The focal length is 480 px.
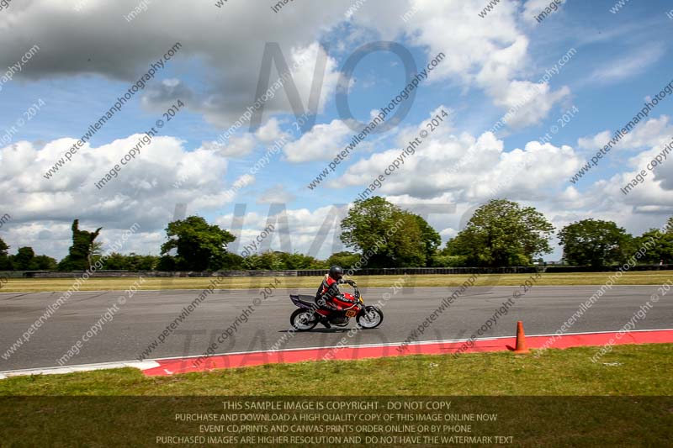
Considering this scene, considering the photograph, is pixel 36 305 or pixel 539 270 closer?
pixel 36 305

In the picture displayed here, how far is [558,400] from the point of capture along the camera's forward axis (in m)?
5.96

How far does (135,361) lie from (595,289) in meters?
22.8

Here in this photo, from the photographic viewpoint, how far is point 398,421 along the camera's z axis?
17.4 ft

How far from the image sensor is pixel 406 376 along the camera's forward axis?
712cm

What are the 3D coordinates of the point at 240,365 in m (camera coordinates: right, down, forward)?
(-1.65, 2.43, 8.31)

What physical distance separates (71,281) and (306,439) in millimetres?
46599

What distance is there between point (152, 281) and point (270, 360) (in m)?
37.5

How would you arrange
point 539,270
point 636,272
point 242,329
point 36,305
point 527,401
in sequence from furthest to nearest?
point 539,270 → point 636,272 → point 36,305 → point 242,329 → point 527,401

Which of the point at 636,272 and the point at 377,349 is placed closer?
the point at 377,349

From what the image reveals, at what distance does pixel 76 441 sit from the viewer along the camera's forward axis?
15.8 feet

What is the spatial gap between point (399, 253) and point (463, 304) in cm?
5375

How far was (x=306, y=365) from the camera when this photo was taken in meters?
8.08

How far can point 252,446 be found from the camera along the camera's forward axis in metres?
4.73

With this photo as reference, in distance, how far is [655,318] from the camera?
1337cm

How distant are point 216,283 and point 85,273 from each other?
2309 centimetres

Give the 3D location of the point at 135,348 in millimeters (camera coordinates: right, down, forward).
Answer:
(-4202, 2608, 10141)

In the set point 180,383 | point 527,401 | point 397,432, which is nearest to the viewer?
point 397,432

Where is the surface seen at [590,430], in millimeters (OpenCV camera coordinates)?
(2621, 2139, 5004)

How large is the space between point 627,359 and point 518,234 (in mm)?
64417

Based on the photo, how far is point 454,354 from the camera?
8.82 meters

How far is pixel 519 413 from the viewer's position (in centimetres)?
550

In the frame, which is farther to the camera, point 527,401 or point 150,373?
point 150,373
